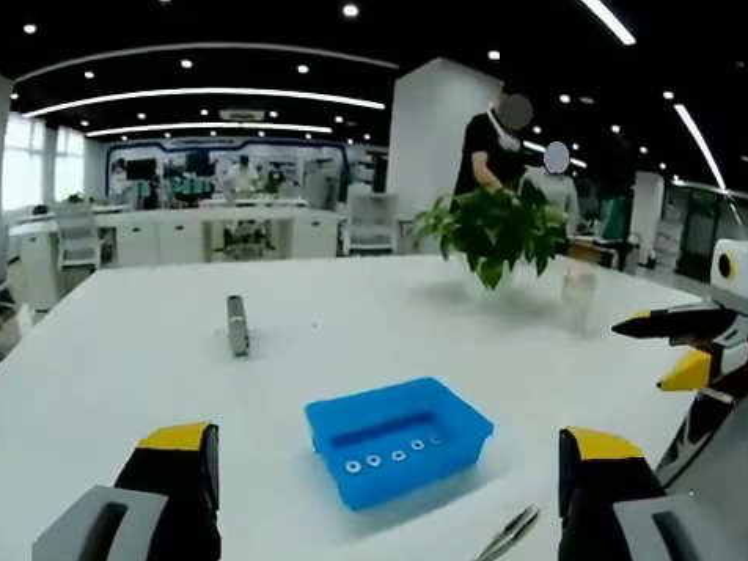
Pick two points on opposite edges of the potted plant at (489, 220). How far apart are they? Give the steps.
Real span ≈ 28.8 cm
Edges: (454, 196), (547, 262)
Span in the image = √((547 - 454)² + (262 - 196)²) = 114 px
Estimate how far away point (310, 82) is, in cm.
421.6
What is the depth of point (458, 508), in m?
0.254
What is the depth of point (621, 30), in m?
1.378
